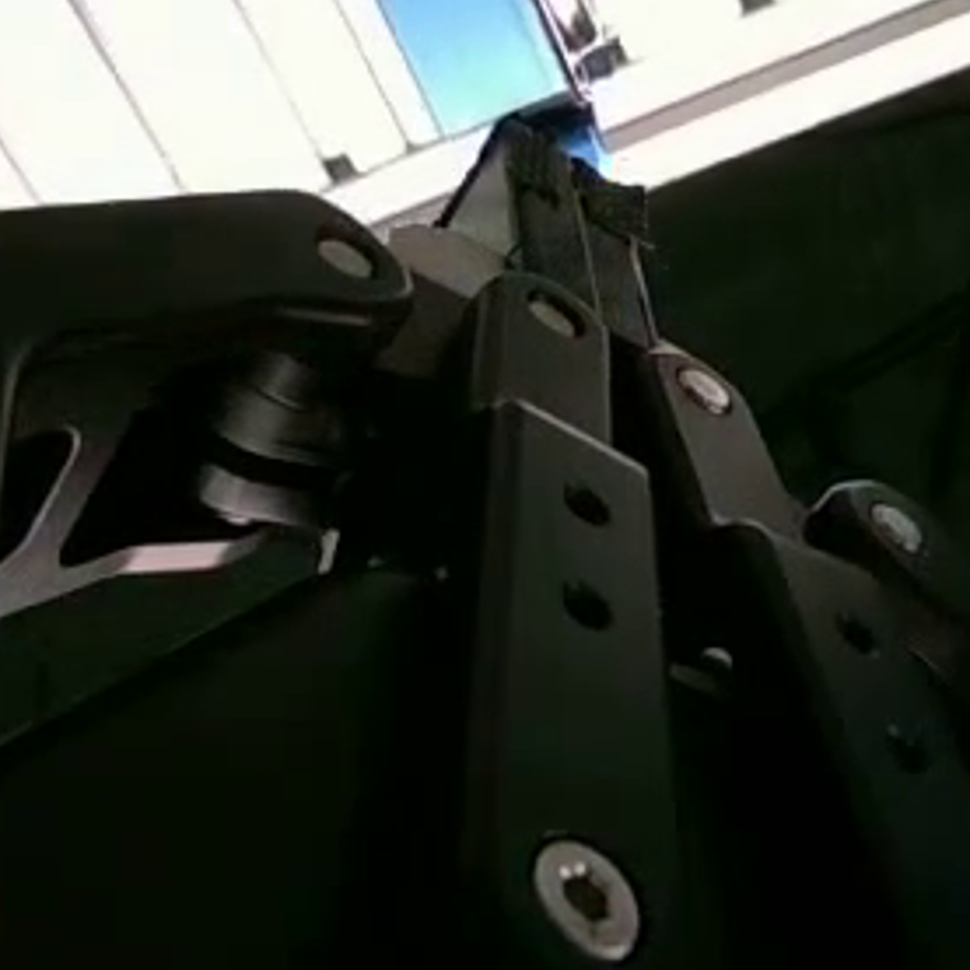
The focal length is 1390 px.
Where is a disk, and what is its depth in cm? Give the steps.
Pixel: (463, 26)
Endpoints: (404, 57), (529, 1)
Span in pixels = sqrt((529 - 404)^2 + (57 - 1)^2) = 137 px
Real span ≈ 1.9 cm
Distance from the camera = focal length * real span / span in pixels = 1390 * 1.9 / 137 = 19.3 cm
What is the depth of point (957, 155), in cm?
124.1
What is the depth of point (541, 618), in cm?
8.1
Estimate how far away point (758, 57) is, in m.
0.363
